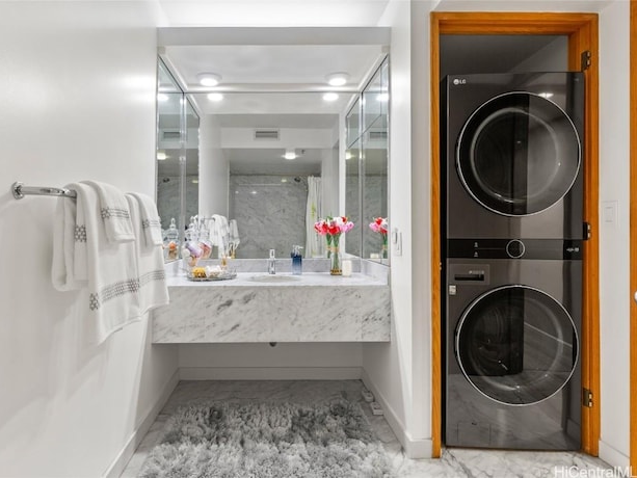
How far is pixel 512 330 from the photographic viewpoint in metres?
1.88

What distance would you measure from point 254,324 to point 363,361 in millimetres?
1066

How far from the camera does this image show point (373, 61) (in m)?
2.42

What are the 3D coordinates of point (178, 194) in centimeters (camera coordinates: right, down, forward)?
(-94, -30, 249)

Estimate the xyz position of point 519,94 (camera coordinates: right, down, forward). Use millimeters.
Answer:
(973, -704, 1831)

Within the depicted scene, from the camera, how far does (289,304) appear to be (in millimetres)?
2049

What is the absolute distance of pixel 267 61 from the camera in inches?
96.3

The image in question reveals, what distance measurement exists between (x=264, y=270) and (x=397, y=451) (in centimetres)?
145

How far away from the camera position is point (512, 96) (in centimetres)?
183

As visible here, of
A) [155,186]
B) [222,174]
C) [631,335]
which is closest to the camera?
[631,335]

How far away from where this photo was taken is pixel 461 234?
183 centimetres

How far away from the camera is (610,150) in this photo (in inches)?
68.9

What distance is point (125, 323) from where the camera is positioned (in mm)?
1299

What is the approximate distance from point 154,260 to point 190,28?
1461 millimetres

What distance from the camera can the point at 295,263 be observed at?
105 inches

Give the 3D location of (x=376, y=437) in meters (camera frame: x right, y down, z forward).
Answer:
(0.30, 1.04, 1.95)

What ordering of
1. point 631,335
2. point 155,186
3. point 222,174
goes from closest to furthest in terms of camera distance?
point 631,335 → point 155,186 → point 222,174

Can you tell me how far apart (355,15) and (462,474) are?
257 centimetres

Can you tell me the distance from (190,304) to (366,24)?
2.07 metres

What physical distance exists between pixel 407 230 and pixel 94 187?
52.4 inches

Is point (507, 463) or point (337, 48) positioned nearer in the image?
point (507, 463)

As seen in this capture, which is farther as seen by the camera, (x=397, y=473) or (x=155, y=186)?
(x=155, y=186)

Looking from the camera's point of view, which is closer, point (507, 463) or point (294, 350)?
point (507, 463)
